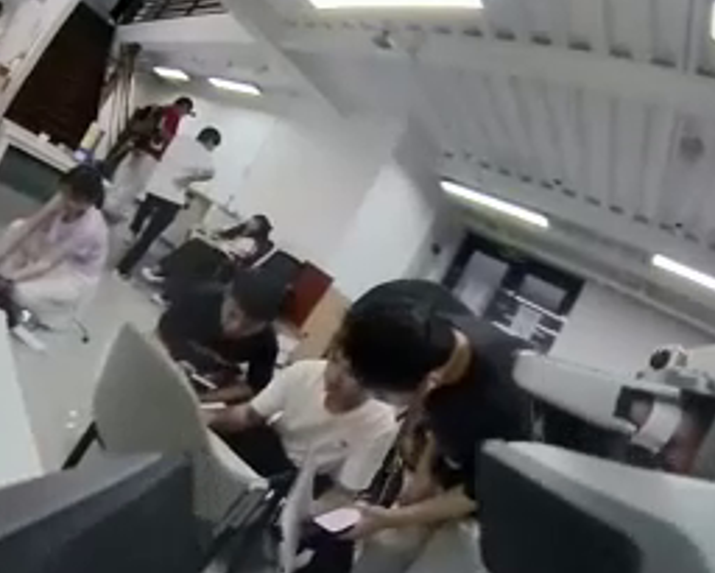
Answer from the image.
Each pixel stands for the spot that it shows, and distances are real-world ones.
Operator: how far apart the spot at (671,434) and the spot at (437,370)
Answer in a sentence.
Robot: As the crow flies, the spot at (671,434) to the spot at (437,370) is 0.65 meters.
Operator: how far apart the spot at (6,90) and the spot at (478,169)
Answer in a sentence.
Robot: As the crow flies, the spot at (6,90) to the spot at (478,169) is 5.19 meters.
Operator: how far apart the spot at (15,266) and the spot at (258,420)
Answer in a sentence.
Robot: As the crow flies, the spot at (15,266) to the spot at (258,420) is 1.52 meters.
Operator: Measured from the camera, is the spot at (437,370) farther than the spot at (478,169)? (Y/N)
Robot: N.
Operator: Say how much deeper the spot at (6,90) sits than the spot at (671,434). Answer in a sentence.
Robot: The depth gap between the spot at (671,434) and the farther spot at (6,90) is 3.09 meters.
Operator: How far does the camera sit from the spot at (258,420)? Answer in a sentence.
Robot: The distance from the camera to the spot at (258,420) is 1.43 meters.
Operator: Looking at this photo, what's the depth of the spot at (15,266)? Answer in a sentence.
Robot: From the lens, the spot at (15,266) is about 1.76 meters away.
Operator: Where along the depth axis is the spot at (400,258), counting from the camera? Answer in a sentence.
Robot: The spot at (400,258) is at a depth of 5.01 meters.
